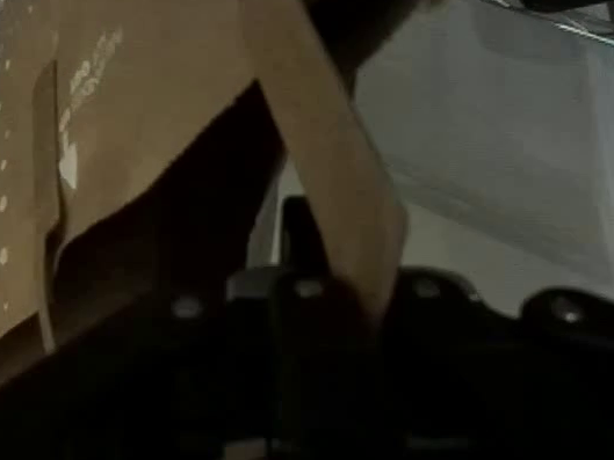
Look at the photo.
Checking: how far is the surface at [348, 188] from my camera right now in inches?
5.2

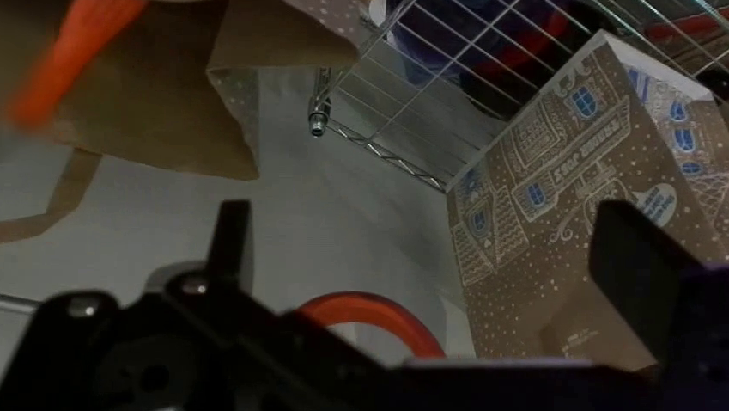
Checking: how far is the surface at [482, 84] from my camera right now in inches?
39.7

